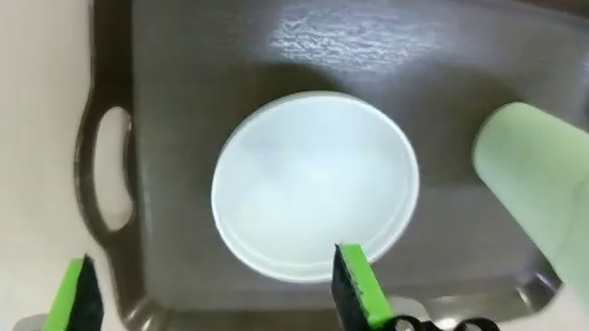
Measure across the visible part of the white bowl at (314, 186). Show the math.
Actual size: about 11.3 cm
Edge pixels: (217, 231), (408, 142)
Size in the image = sqrt((408 - 217)^2 + (231 - 142)^2) = 211 px
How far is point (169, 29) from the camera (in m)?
0.253
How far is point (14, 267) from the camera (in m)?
0.317
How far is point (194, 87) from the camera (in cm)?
26.7
